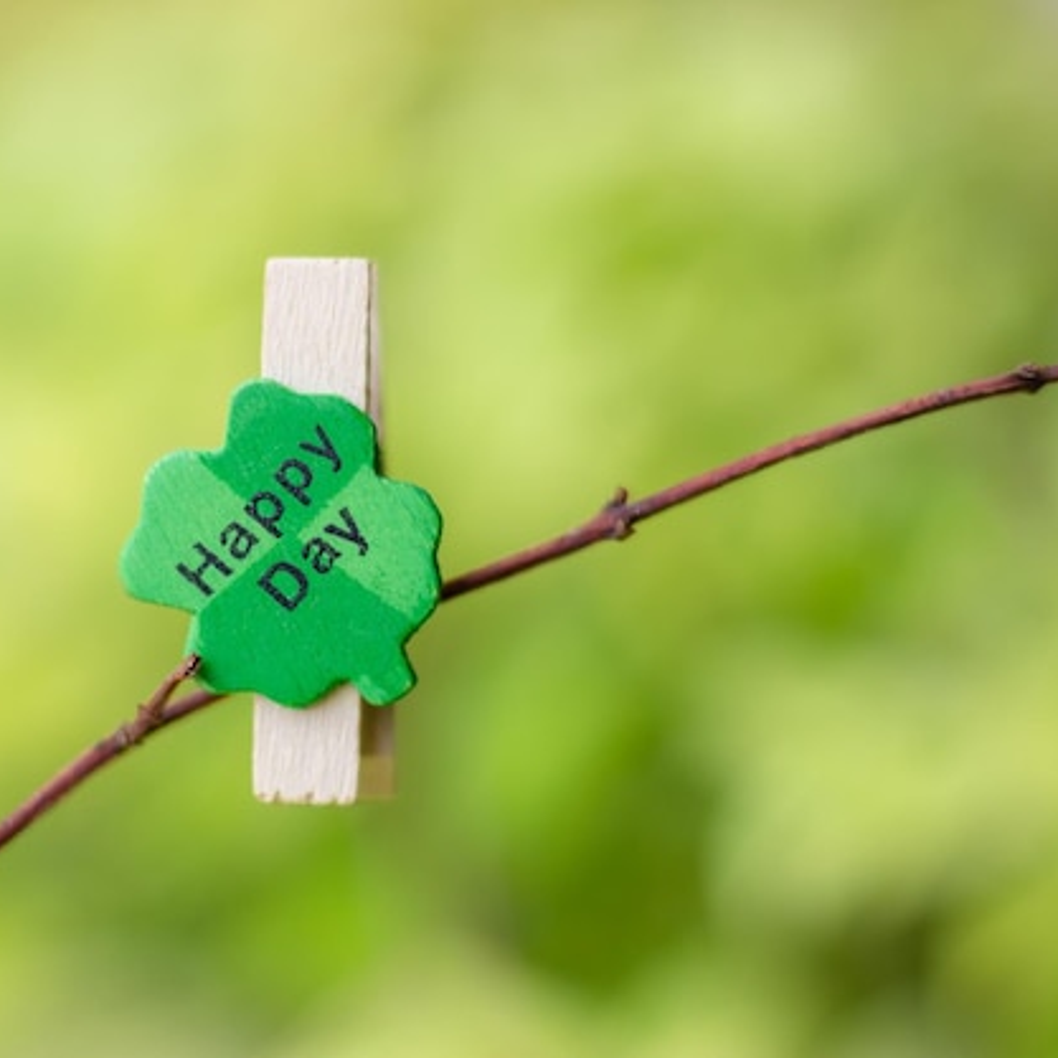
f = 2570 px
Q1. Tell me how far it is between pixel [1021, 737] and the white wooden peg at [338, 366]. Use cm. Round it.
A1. 8

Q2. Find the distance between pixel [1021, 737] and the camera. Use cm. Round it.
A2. 21

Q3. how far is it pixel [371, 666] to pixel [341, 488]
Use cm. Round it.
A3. 1

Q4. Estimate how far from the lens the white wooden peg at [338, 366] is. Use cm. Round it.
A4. 17

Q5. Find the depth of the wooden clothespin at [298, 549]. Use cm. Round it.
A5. 17

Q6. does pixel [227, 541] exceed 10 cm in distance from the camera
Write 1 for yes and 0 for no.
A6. 1

